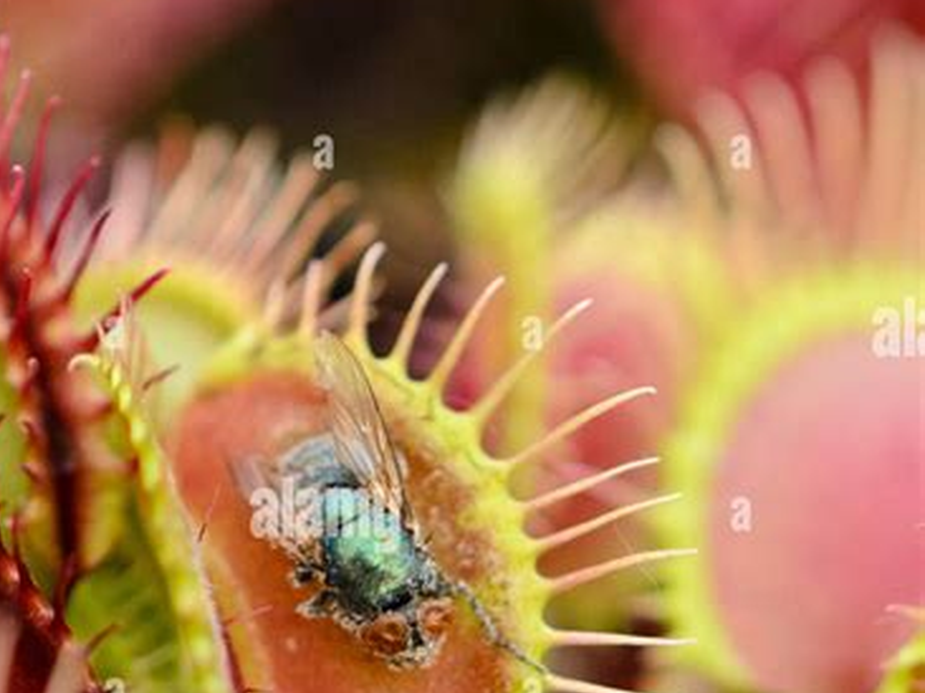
the green fly @ (x=357, y=527) z-depth: 3.6 in
the green fly @ (x=357, y=527) longest dimension: 0.4 in
